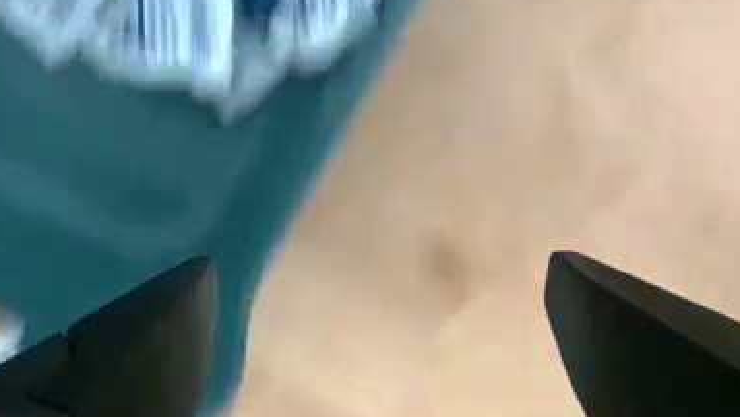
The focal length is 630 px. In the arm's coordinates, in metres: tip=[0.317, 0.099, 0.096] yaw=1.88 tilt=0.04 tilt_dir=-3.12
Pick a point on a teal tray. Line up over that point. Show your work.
Teal tray: pixel (33, 183)
Going straight down, the gripper lands at: (349, 134)
Gap right in the picture: about -0.099 m
Gap up in the picture: about -0.015 m
Picture right, in the arm's axes = (cos(yaw), sin(yaw)) = (cos(1.88), sin(1.88)) = (-0.304, 0.953)
Picture up, in the arm's axes = (-sin(yaw), cos(yaw)) = (-0.953, -0.304)
Move = gap right * picture right + gap up * picture up = -0.099 * (-0.304, 0.953) + (-0.015) * (-0.953, -0.304) = (0.044, -0.090) m
Target = tip + move = (0.317, 0.099) + (0.044, -0.090) = (0.361, 0.009) m
Length of the move = sqrt(0.044^2 + (-0.090)^2) = 0.100 m
Already lined up (within 0.02 m)? 0.100 >= 0.02, so no
